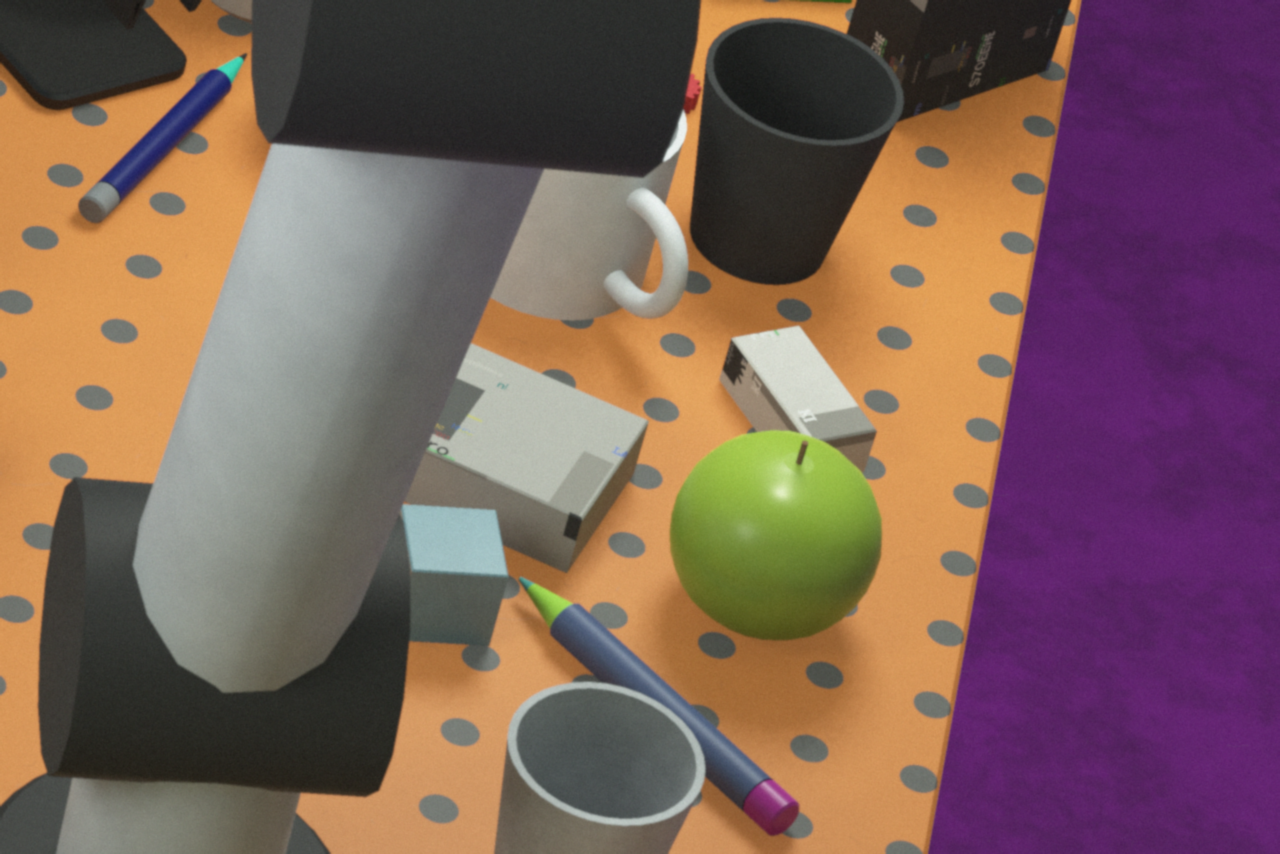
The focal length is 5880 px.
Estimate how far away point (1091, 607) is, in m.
3.727
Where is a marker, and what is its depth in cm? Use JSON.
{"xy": [643, 679], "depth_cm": 216.2}
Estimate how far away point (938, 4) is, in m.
2.443
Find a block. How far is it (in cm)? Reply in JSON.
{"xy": [454, 573], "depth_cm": 215.2}
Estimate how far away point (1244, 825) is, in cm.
360.4
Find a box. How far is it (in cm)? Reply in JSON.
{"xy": [795, 392], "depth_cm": 229.4}
